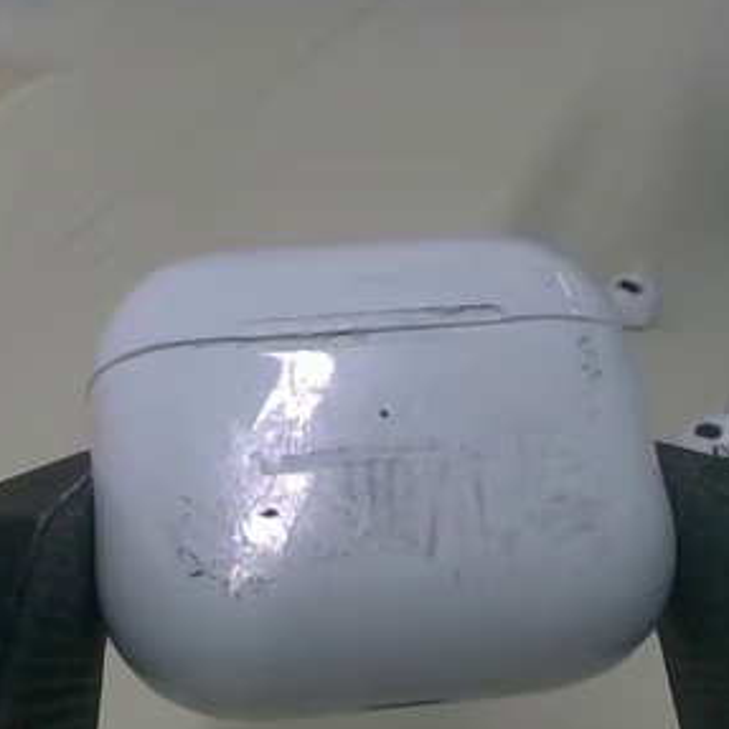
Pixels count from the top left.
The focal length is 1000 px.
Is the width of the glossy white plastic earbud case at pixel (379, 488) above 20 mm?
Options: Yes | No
Yes
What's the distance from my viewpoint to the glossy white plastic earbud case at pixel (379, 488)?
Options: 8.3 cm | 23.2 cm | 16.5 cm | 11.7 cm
8.3 cm
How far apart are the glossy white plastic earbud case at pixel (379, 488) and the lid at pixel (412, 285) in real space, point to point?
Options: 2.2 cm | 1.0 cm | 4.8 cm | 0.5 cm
2.2 cm
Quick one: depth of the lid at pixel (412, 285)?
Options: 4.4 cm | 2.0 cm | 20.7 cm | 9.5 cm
9.5 cm
